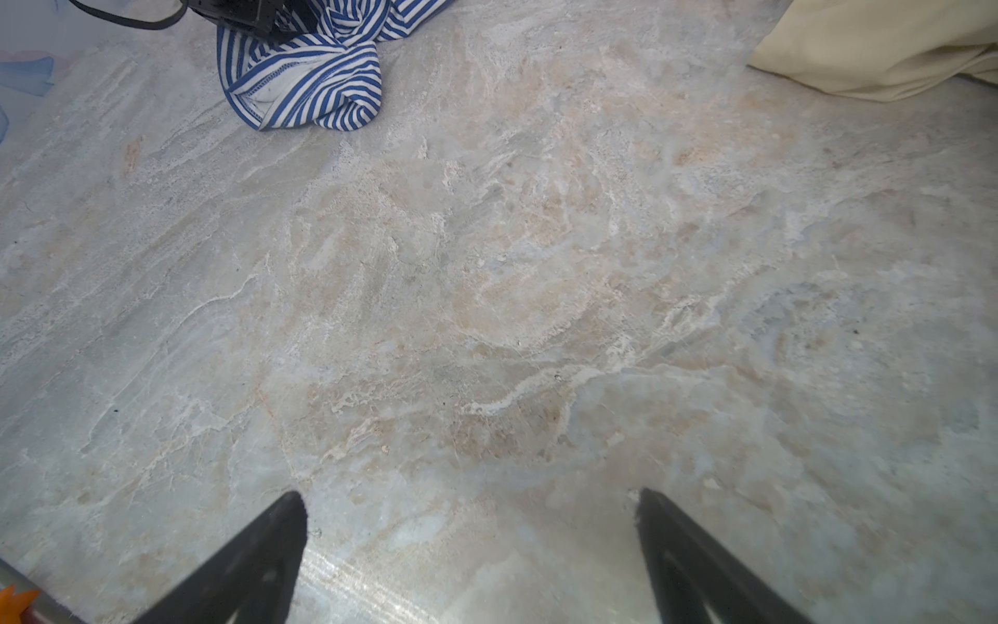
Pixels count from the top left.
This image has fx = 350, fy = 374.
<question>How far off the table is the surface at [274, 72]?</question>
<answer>about 1.3 inches</answer>
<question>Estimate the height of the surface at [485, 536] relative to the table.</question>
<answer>about 0.0 inches</answer>
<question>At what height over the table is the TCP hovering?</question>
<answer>about 5.1 inches</answer>
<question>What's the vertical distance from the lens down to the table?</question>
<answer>about 9.3 inches</answer>
